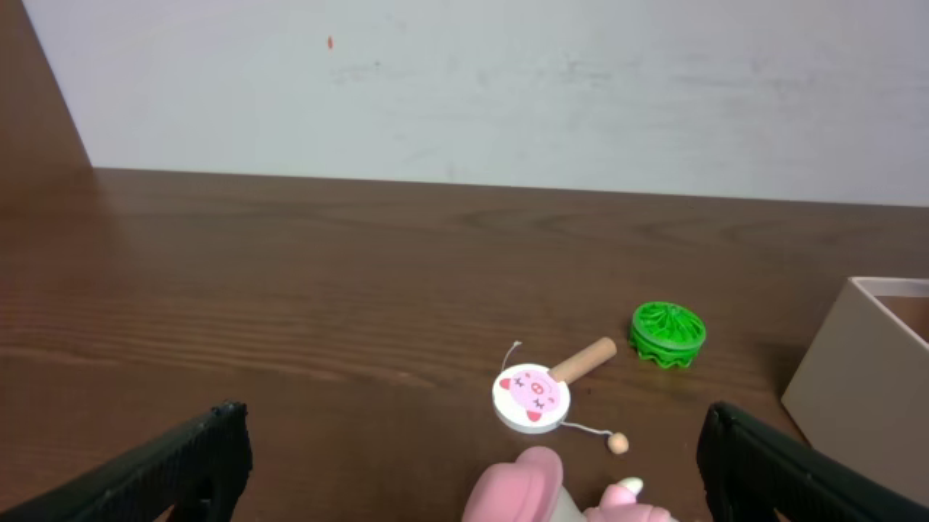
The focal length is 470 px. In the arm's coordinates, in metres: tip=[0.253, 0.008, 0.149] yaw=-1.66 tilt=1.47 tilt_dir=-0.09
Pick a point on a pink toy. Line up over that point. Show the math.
Pink toy: at (524, 486)
Where the gripper would land: below the picture
Error right in the picture ≈ 0.029 m
Error up in the picture ≈ 0.059 m
Picture right, in the arm's axes = (cos(yaw), sin(yaw)) = (cos(-1.66), sin(-1.66)) = (-0.089, -0.996)
Picture up, in the arm's axes = (-sin(yaw), cos(yaw)) = (0.996, -0.089)
Move = error right × picture right + error up × picture up = 0.029 × (-0.089, -0.996) + 0.059 × (0.996, -0.089) = (0.056, -0.034) m
Target = tip + move = (0.253, 0.008) + (0.056, -0.034) = (0.309, -0.026) m
Length of the move = √(0.056² + (-0.034)²) = 0.066 m
Already lined up (within 0.02 m)? 0.066 ≥ 0.02, so no
